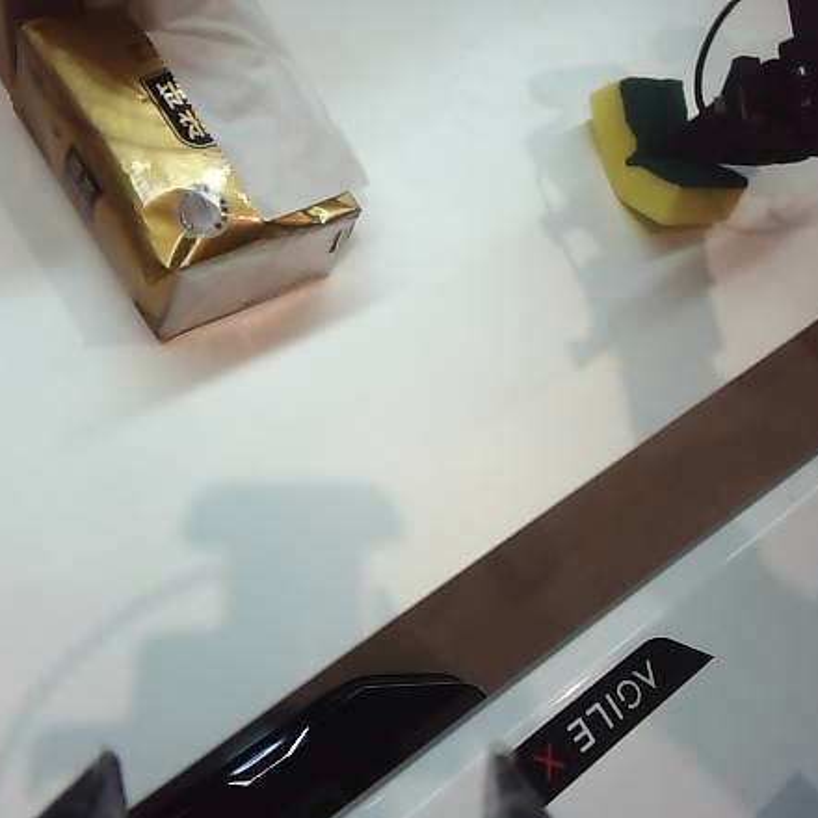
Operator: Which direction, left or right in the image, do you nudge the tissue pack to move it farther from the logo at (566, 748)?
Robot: left
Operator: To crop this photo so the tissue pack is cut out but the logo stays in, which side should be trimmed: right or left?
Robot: left
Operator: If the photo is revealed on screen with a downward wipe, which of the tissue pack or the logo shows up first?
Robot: the tissue pack
